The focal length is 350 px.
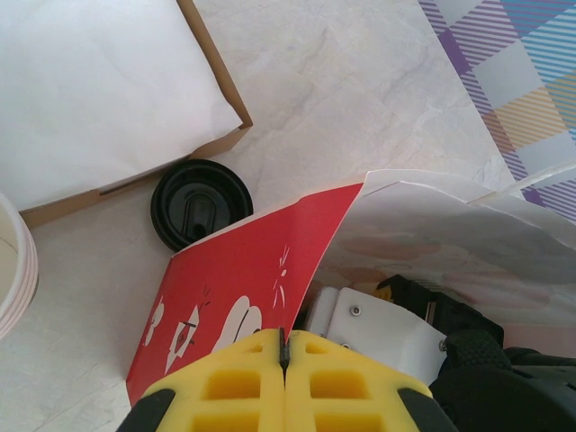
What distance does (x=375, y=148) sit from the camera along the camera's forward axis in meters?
0.47

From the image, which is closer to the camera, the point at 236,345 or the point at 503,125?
the point at 236,345

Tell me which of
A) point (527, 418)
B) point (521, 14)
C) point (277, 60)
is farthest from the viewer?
point (521, 14)

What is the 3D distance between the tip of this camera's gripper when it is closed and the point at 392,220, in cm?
10.1

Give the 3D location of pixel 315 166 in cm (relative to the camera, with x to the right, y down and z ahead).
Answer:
(3.9, -6.0, 42.1)

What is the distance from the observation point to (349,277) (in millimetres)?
264

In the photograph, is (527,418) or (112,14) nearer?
(527,418)

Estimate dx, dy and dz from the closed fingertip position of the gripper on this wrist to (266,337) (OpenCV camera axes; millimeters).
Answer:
(-5, -6, -9)

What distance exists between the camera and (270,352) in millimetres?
77

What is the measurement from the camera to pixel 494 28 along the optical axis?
1.984 ft

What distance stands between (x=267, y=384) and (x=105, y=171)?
256 mm

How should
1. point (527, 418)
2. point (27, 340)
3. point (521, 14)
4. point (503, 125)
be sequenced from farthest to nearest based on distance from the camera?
point (503, 125) > point (521, 14) > point (27, 340) > point (527, 418)

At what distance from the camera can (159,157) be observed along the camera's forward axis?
0.968ft

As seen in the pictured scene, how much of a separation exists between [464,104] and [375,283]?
47.9 centimetres

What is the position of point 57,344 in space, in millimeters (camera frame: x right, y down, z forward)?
(-173, 98, 268)

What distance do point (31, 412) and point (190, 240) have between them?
0.548 ft

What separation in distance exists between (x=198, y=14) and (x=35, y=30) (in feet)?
0.43

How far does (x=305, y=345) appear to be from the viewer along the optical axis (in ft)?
0.27

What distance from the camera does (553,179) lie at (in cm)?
65.0

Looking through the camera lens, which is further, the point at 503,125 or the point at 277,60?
the point at 503,125

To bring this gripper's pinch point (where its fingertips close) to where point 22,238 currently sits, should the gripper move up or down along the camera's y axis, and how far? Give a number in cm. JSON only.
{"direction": "up", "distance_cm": 2.7}

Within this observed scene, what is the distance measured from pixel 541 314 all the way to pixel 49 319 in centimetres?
34.0

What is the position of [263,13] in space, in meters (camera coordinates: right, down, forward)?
(-0.024, -0.252, 0.433)

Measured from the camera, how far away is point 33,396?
0.26m

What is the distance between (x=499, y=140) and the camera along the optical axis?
0.69m

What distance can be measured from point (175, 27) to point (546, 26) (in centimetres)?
58.1

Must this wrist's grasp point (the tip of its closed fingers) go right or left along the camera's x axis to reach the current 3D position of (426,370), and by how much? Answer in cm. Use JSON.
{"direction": "right", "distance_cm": 7.5}
